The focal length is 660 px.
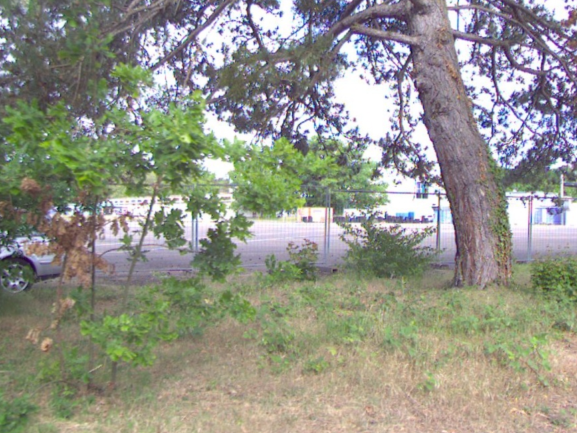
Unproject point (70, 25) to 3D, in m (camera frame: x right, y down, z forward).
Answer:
(-1.18, -1.00, 3.50)

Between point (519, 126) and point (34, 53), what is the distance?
1142cm

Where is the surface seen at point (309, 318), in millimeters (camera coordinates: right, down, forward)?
(231, 1096, 7441)

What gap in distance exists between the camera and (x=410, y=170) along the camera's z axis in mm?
16425

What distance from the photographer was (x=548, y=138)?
597 inches

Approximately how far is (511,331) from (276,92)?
35.1 ft

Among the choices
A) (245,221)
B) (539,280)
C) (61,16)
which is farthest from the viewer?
(539,280)

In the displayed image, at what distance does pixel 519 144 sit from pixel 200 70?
755 centimetres

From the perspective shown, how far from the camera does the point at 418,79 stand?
1037cm

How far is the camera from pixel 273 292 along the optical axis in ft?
31.5

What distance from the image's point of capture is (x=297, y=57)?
33.0 feet

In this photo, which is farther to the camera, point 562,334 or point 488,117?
point 488,117

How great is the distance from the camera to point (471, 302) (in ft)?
26.3

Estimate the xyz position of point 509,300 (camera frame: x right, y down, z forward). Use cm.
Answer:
(262, 96, 798)

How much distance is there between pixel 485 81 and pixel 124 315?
374 inches

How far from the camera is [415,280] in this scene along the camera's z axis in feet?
37.7

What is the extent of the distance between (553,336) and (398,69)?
8.63m

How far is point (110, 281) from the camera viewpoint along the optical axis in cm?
1185

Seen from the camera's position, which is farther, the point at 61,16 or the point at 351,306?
the point at 351,306

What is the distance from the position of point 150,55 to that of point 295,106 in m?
5.41

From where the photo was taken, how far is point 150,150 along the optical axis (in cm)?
373

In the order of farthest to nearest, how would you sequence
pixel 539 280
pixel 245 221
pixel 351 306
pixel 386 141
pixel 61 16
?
1. pixel 386 141
2. pixel 539 280
3. pixel 351 306
4. pixel 245 221
5. pixel 61 16

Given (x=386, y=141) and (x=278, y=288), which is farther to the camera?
(x=386, y=141)
